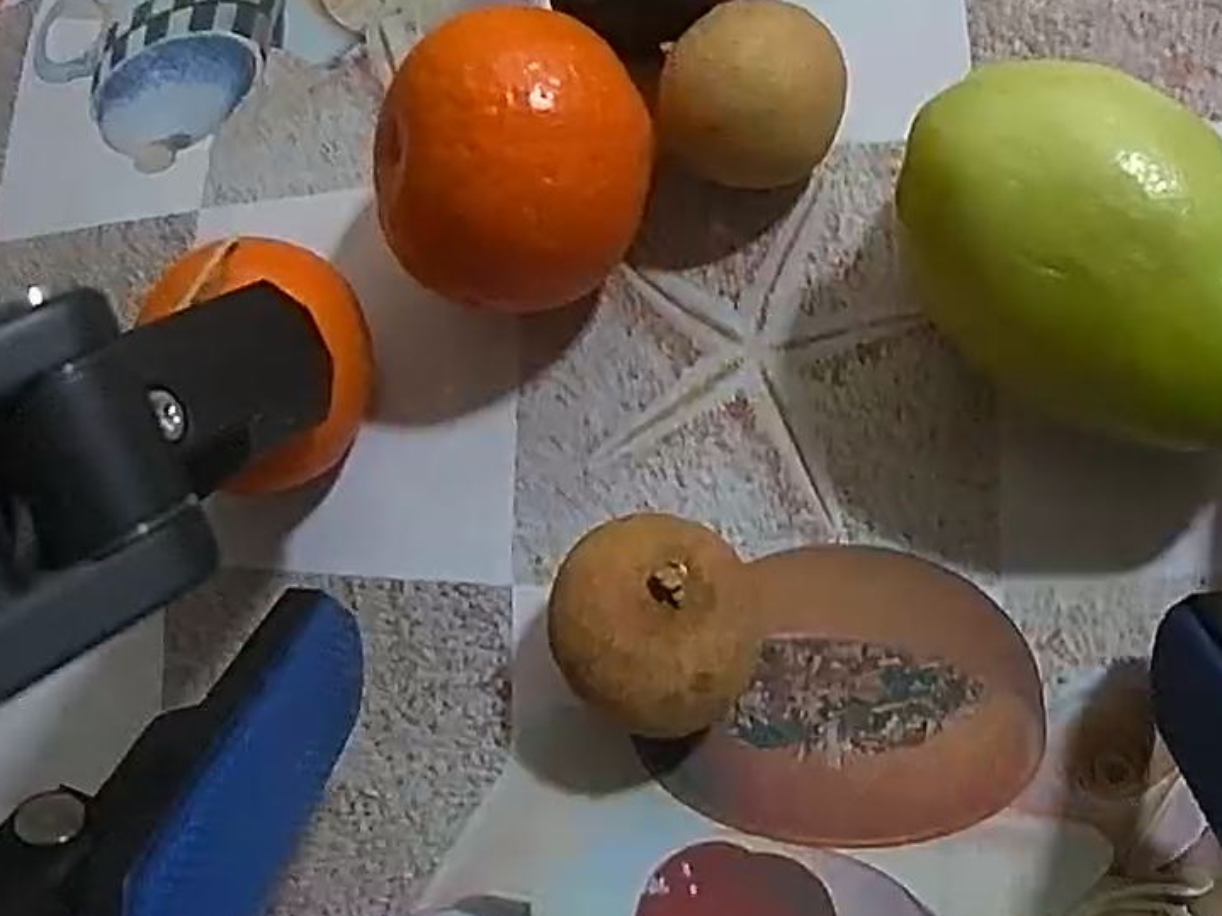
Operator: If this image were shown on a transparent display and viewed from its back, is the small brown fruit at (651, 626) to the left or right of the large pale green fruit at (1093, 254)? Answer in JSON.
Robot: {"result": "right"}
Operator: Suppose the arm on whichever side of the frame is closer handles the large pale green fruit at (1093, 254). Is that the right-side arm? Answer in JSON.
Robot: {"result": "yes"}
